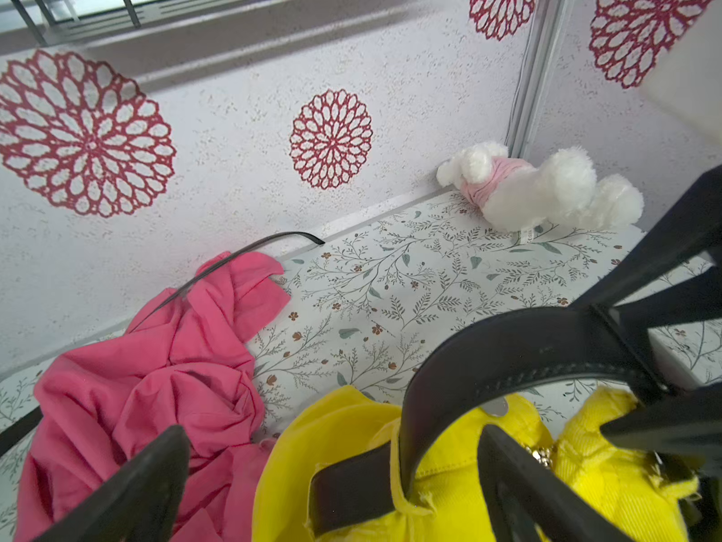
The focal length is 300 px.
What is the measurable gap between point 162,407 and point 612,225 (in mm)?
645

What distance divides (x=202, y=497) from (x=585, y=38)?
2.785 ft

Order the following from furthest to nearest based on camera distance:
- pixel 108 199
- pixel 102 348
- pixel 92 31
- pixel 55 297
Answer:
pixel 55 297 → pixel 108 199 → pixel 102 348 → pixel 92 31

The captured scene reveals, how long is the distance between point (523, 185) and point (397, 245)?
0.731 ft

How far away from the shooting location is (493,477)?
3.51 inches

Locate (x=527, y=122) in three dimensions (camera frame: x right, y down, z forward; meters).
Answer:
(0.360, -0.305, 0.691)

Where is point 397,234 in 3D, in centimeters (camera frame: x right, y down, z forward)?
(6.9, -6.8, 61.1)

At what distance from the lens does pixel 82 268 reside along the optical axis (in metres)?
0.477

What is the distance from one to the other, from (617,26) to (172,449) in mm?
754

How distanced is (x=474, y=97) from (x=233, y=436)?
0.684 metres

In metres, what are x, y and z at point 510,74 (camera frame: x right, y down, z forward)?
(0.295, -0.367, 0.627)

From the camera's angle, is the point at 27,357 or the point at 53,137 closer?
the point at 53,137

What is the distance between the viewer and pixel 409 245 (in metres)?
0.585

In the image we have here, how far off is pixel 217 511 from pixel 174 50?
51.3 centimetres

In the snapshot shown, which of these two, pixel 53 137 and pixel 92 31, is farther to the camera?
pixel 53 137

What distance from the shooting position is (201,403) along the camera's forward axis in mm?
350

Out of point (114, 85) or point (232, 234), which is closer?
point (114, 85)

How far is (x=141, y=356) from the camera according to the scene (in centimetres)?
39.0

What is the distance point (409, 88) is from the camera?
0.549 metres

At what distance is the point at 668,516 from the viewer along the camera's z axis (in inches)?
6.44

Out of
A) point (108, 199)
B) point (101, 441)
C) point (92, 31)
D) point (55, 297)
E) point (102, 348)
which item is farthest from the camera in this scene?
point (55, 297)

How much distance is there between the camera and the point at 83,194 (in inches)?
16.53

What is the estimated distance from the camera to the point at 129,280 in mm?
524
